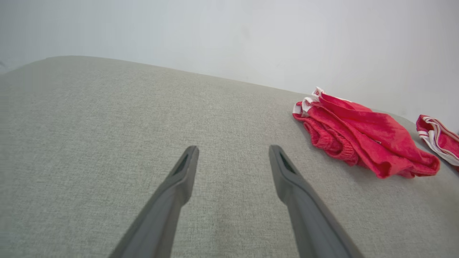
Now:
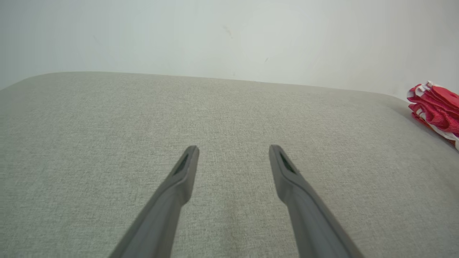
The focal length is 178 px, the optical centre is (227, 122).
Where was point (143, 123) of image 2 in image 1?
[160, 115]
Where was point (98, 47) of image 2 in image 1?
[117, 35]
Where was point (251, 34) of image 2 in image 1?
[268, 39]
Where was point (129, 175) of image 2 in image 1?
[145, 163]
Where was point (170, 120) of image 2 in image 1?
[185, 115]
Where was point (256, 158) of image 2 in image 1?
[266, 162]
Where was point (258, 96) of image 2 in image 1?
[271, 101]
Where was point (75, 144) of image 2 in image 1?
[94, 127]
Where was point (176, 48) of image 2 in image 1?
[193, 45]
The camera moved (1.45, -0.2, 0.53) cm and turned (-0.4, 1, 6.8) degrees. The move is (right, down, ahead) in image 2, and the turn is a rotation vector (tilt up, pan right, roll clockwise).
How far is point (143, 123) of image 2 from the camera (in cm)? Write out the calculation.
In image 1: (160, 115)
Lens distortion: small
With the camera's turn undone = (160, 115) rotated by (0.4, -1, -6.8) degrees = (156, 122)
Shift in x = 156 - 143 = 13 px
Pixels from centre = 156 - 227 = -71 px
Depth = (focal length * move right - pixels from centre * move ahead) / shift = (178 * 1.45 - (-71) * 0.53) / 13 = (258.1 - (-37.63)) / 13 = 295.73 / 13 = 22.7 cm
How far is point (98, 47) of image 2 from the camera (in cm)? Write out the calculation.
In image 1: (117, 35)
Lens distortion: small
With the camera's turn undone = (117, 35) rotated by (0.4, -1, -6.8) degrees = (103, 46)
Shift in x = 103 - 98 = 5 px, too small to triangulate
Estimated depth ≈ 58.6 cm
